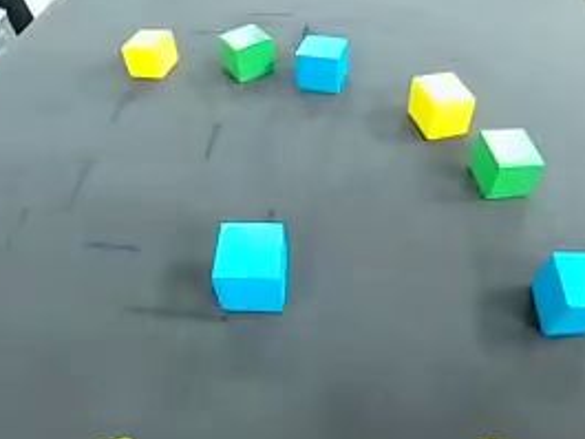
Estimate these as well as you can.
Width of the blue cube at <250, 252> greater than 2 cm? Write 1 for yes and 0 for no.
1

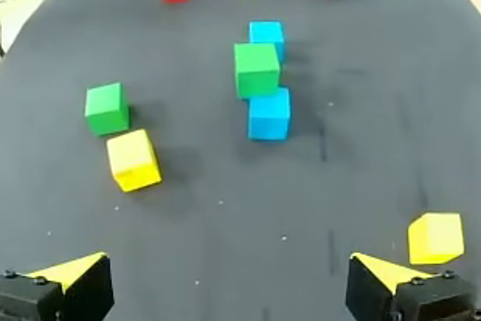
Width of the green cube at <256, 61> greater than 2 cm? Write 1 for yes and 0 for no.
1

